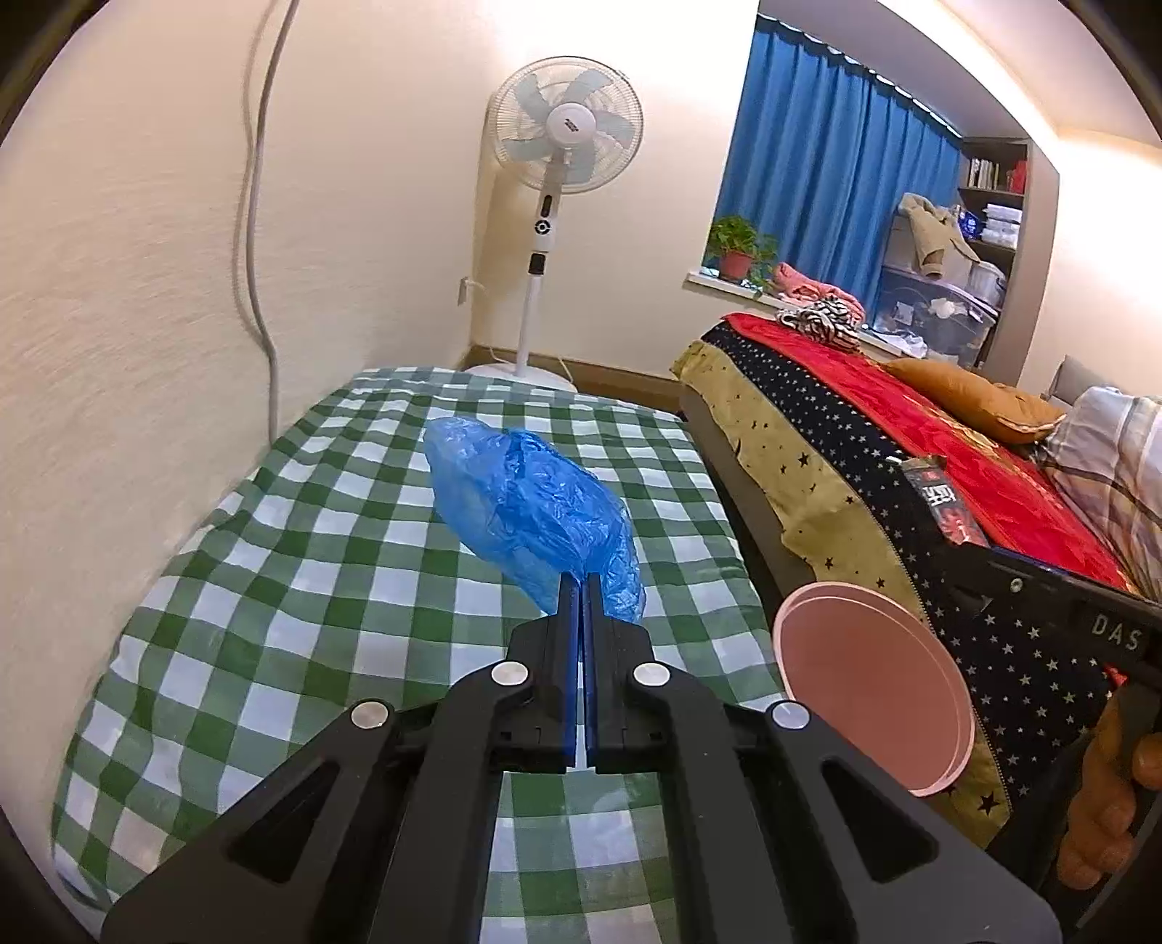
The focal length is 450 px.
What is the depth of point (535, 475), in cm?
13.4
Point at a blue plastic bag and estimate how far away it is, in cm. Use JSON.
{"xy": [526, 509], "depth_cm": 12.5}
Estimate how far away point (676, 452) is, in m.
0.543
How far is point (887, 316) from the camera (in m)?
2.027
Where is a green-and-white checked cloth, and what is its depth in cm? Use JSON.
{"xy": [324, 588], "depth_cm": 26.9}
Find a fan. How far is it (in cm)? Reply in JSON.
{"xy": [566, 116], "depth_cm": 89.8}
